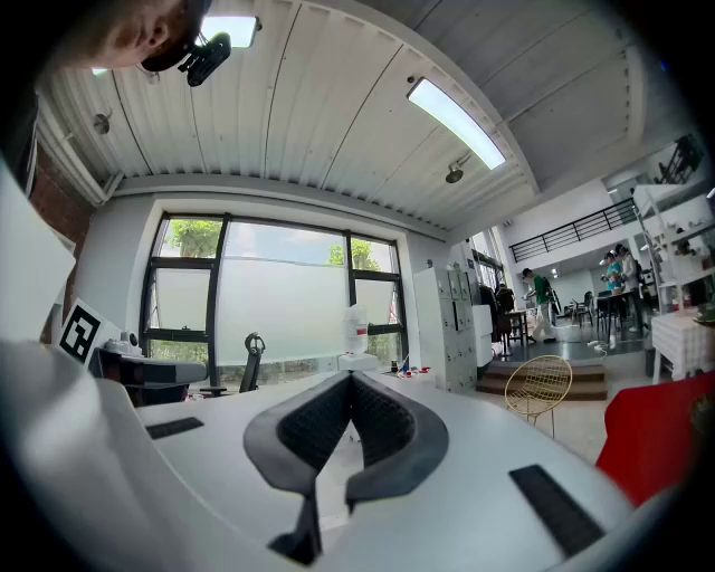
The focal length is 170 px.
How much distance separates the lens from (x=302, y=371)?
75.06 inches

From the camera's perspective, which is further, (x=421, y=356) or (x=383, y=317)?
(x=383, y=317)

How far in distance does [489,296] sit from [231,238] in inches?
170.93

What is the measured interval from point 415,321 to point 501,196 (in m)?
2.462

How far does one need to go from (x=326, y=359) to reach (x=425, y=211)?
2.702 meters

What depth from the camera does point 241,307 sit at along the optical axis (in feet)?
5.647

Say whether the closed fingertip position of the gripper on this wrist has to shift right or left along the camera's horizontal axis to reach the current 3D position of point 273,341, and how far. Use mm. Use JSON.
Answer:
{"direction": "left", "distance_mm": 933}

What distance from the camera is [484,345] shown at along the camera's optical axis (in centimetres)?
228.6

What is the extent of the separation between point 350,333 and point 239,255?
160.6 cm

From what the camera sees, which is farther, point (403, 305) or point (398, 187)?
point (403, 305)

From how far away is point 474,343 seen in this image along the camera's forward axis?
223.5cm

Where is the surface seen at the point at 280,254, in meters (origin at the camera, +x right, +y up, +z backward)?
(-0.934, 0.445, -2.045)

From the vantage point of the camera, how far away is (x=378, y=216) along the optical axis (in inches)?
92.84

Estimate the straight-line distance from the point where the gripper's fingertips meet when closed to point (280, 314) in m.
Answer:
2.014

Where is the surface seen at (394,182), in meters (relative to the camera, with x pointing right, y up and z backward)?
(0.526, 1.368, -1.936)

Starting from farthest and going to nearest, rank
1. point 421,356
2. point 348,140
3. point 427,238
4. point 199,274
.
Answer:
1. point 427,238
2. point 421,356
3. point 199,274
4. point 348,140

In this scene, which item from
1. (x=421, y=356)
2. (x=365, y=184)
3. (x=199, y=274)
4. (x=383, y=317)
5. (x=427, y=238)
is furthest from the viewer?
(x=427, y=238)

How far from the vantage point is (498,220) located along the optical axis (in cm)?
221.5

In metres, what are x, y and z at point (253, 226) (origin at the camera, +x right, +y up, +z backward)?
(-1.319, 0.821, -1.950)

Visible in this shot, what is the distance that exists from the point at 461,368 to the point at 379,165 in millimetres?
2813

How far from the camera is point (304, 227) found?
2231 millimetres

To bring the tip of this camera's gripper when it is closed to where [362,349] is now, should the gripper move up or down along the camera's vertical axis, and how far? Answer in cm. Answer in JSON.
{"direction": "down", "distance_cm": 53.7}

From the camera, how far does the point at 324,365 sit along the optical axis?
6.657 feet

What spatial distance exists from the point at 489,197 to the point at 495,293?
1.828 metres

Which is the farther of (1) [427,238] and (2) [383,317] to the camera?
(1) [427,238]

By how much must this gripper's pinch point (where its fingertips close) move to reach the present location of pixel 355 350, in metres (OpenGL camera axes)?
(0.025, -0.535, -1.459)

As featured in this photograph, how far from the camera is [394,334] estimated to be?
2.648 m
